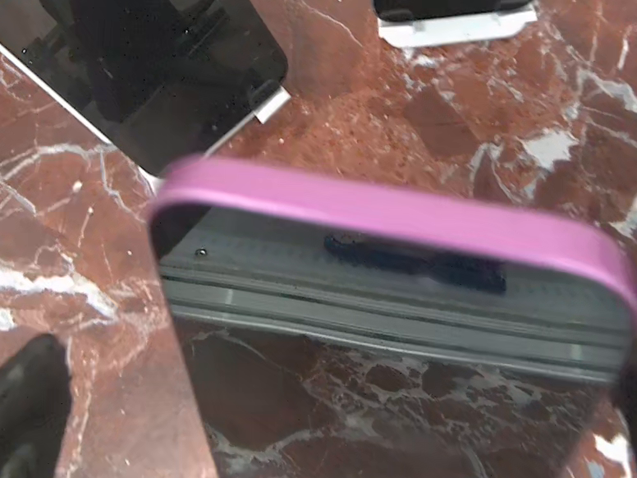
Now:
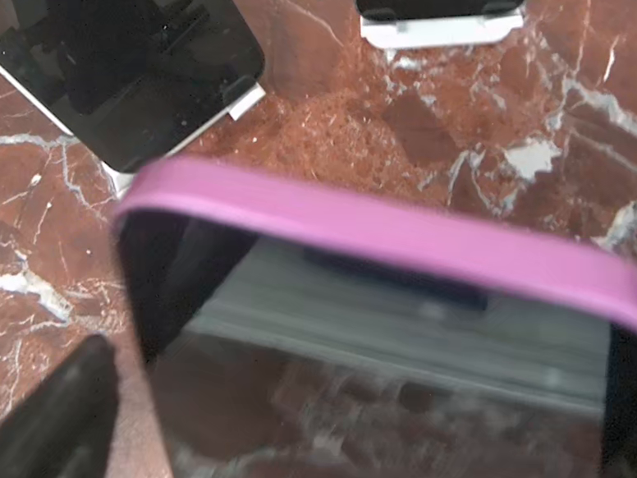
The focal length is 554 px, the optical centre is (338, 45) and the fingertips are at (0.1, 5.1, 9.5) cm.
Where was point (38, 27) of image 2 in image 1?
[59, 33]
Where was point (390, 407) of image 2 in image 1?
[417, 387]
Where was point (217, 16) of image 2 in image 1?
[236, 18]
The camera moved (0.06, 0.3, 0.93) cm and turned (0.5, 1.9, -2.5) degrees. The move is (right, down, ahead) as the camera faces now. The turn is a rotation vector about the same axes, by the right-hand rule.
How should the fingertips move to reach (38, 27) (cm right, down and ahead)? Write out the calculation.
Match in image 1: (59, 33)
Lens distortion: small
Without the rotation = (59, 33) rotated by (-0.5, -1.9, 2.5) degrees = (36, 25)
Parallax in x = 36 - 38 = -2 px, too small to triangulate
Depth by eye ≈ 17.5 cm
Right of the camera = (x - centre x) · depth / focal length = (38 - 338) · 17.5 / 554 = -9.5 cm
Down from the camera = (y - centre y) · depth / focal length = (27 - 45) · 17.5 / 554 = -0.6 cm
From the fingertips = (right, down, depth) - fingertips = (-9.5, -0.6, 17.5) - (0.1, 5.1, 9.5) = (-9.6, -5.7, 8.0) cm
Between the fingers? no
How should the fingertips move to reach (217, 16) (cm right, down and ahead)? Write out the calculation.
Match in image 1: (236, 18)
Lens distortion: small
Without the rotation = (236, 18) rotated by (-0.5, -1.9, 2.5) degrees = (218, 18)
Parallax in y = 18 - 16 = 2 px, too small to triangulate
Depth by eye ≈ 20.5 cm
Right of the camera = (x - centre x) · depth / focal length = (217 - 338) · 20.5 / 554 = -4.5 cm
Down from the camera = (y - centre y) · depth / focal length = (16 - 45) · 20.5 / 554 = -1.1 cm
From the fingertips = (right, down, depth) - fingertips = (-4.5, -1.1, 20.5) - (0.1, 5.1, 9.5) = (-4.6, -6.2, 11.0) cm
Between the fingers? no
